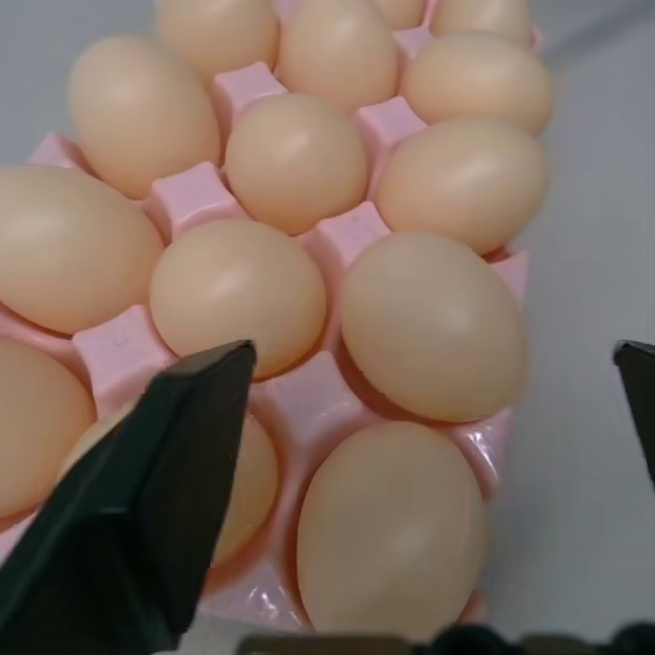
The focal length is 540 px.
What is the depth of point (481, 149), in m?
0.138
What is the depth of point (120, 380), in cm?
11.6
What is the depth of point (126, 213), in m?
0.132
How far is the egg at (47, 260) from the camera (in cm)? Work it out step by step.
Physical size: about 3.7 cm
Endpoints: (21, 314), (90, 176)
Size in the image = sqrt((90 - 21)^2 + (314 - 176)^2) = 154 px
Depth = focal length * physical size / size in the image = 540 * 3.7 / 154 = 13.0 cm
